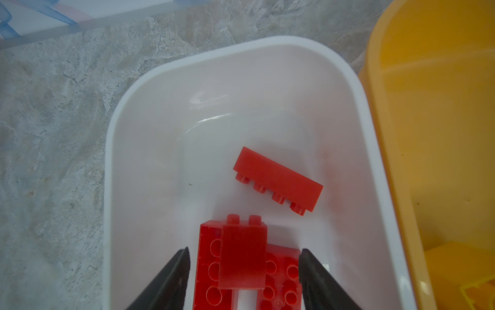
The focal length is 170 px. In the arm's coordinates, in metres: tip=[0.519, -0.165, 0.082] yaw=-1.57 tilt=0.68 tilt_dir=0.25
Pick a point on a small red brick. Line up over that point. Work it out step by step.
Small red brick: pixel (242, 257)
Where the gripper would land: (248, 246)
Gap right in the image ≈ -0.004 m
Gap up in the image ≈ -0.007 m
Image right, in the arm's axes = (cos(yaw), sin(yaw)) = (cos(-1.57), sin(-1.57)) = (0.001, -1.000)
Image up, in the arm's axes = (-sin(yaw), cos(yaw)) = (1.000, 0.001)
Move = gap right · image right + gap up · image up = -0.004 · (0.001, -1.000) + (-0.007) · (1.000, 0.001) = (-0.007, 0.004) m
Target = tip + move = (0.519, -0.165) + (-0.007, 0.004) = (0.512, -0.161) m
Length of the move = √((-0.007)² + 0.004²) = 0.008 m
Lined up to begin with (within 0.02 m)? 0.008 < 0.02, so yes
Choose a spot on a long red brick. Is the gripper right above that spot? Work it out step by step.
Long red brick: pixel (279, 178)
Where the gripper would land: (248, 246)
Gap right in the image ≈ 0.021 m
Gap up in the image ≈ 0.043 m
Image right, in the arm's axes = (cos(yaw), sin(yaw)) = (cos(-1.57), sin(-1.57)) = (0.001, -1.000)
Image up, in the arm's axes = (-sin(yaw), cos(yaw)) = (1.000, 0.001)
Move = gap right · image right + gap up · image up = 0.021 · (0.001, -1.000) + 0.043 · (1.000, 0.001) = (0.043, -0.021) m
Target = tip + move = (0.519, -0.165) + (0.043, -0.021) = (0.562, -0.186) m
Length of the move = √(0.043² + (-0.021)²) = 0.048 m
Lined up (within 0.02 m)? 0.048 ≥ 0.02, so no
